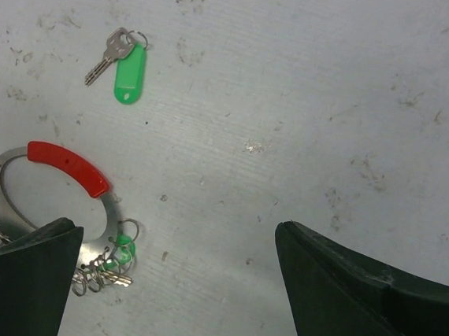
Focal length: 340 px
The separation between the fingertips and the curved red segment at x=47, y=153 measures 0.171 m.
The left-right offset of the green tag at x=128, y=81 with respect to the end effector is 0.039 m left.
